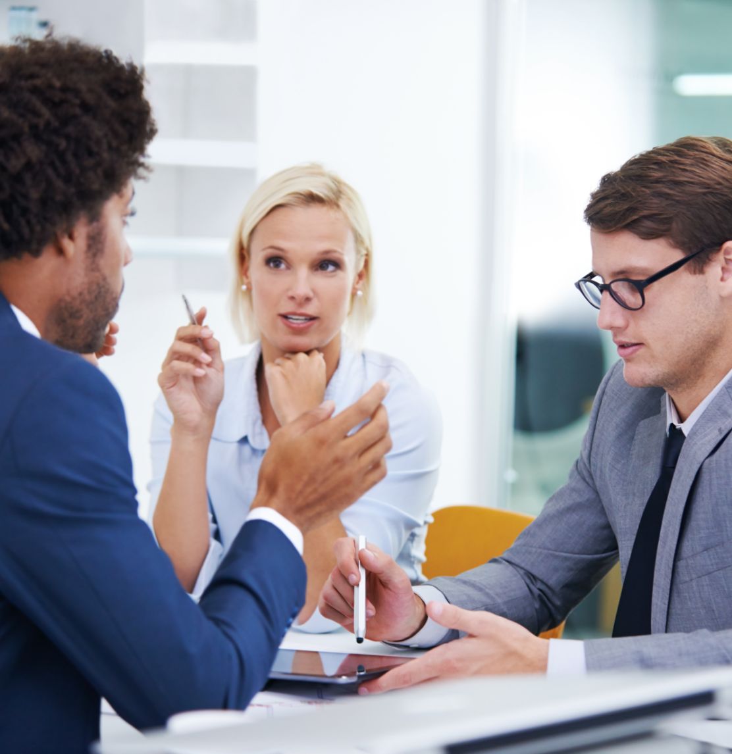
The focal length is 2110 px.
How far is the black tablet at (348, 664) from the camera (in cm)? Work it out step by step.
Opposite edges: (275, 657), (400, 664)
Real size ≈ 11.7 cm
Size in pixels = √((400 − 275)² + (664 − 657)²) = 125 px
Depth = focal length × real size ÷ size in pixels = 2110 × 11.7 ÷ 125 = 197.5 cm
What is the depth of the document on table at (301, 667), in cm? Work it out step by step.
Opposite edges: (167, 728), (421, 651)
Real size ≈ 24.4 cm
Size in pixels = √((421 − 167)² + (728 − 651)²) = 265 px
Depth = focal length × real size ÷ size in pixels = 2110 × 24.4 ÷ 265 = 194.3 cm
